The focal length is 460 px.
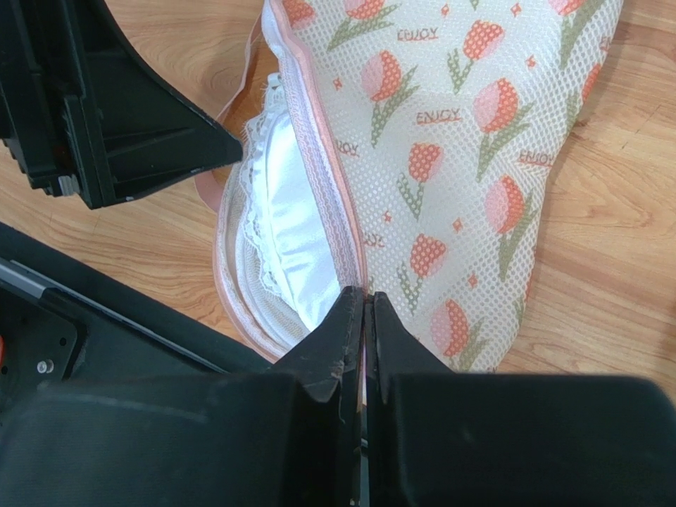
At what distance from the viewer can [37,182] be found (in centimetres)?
19.4

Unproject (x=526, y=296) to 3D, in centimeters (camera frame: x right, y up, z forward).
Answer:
(10.8, -2.4, 25.3)

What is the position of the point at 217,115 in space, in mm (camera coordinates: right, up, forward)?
(-86, 99, 332)

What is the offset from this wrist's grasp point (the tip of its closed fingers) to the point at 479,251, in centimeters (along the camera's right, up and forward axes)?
(6.5, 1.8, 8.5)

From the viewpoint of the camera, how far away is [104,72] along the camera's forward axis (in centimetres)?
19.0

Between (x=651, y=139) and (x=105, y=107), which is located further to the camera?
(x=651, y=139)

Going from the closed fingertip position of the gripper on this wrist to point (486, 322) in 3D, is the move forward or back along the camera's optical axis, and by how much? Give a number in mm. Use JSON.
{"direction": "forward", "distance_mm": 86}

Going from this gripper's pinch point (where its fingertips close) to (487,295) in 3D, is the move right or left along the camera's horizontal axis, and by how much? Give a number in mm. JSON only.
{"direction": "right", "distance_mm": 70}

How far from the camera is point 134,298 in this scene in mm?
342

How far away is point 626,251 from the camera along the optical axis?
24.5cm

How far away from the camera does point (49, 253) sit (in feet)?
1.213

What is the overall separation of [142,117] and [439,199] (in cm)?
14.5

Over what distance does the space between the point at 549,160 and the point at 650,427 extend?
0.792 ft

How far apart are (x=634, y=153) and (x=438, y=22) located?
13.6 centimetres

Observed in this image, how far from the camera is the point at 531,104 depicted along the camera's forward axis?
23.8 cm

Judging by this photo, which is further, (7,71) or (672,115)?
(672,115)

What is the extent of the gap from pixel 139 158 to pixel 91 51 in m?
0.049

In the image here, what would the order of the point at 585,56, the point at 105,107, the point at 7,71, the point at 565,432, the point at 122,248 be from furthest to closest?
the point at 122,248 → the point at 585,56 → the point at 105,107 → the point at 7,71 → the point at 565,432

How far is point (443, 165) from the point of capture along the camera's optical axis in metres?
0.235

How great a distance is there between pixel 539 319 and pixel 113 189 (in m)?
0.232

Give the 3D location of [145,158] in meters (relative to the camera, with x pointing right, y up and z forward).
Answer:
(-0.090, 0.045, 0.219)

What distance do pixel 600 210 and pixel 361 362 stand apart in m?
0.215

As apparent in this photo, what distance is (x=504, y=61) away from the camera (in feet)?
0.800

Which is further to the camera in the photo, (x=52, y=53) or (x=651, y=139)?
(x=651, y=139)

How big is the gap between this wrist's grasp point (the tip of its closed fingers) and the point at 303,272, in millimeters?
45

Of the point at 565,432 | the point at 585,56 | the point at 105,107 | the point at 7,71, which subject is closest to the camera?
the point at 565,432

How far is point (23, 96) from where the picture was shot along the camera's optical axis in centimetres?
18.0
